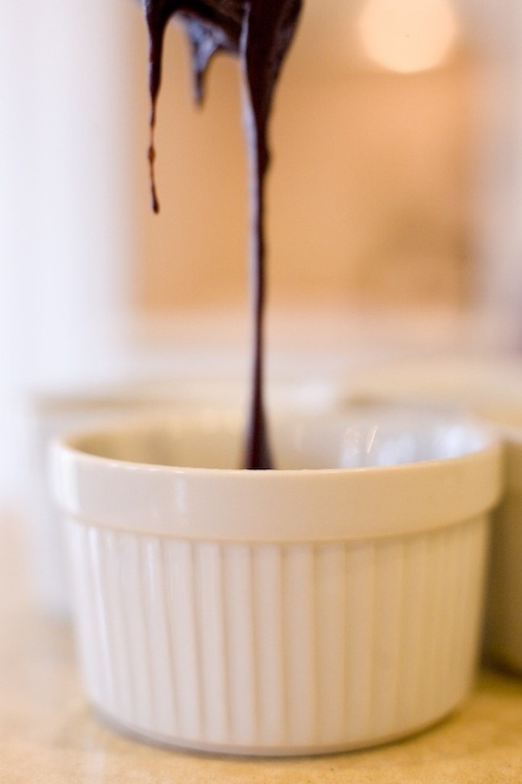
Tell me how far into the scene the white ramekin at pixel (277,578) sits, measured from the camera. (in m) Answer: 0.28 m.
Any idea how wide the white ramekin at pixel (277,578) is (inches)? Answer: 3 in.
